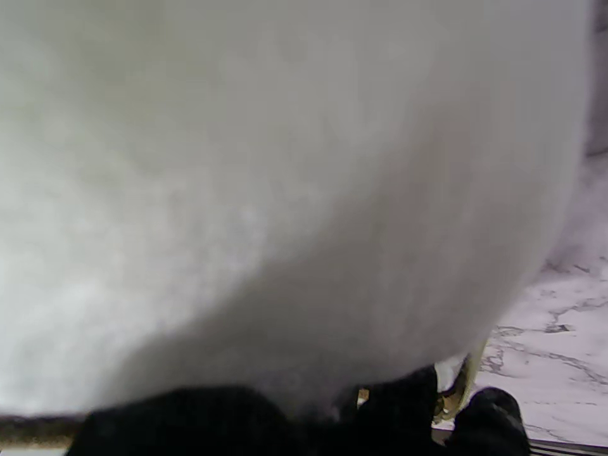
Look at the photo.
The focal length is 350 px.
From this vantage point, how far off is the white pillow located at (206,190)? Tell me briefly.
About 8.0cm.
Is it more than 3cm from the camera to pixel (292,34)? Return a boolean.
True
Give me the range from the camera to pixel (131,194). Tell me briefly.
That's 7.9cm.
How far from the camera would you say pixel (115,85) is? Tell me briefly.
That's 7.2cm.
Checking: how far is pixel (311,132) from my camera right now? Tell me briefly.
7.7cm or so.
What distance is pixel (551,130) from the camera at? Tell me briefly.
I'd estimate 8.3cm.
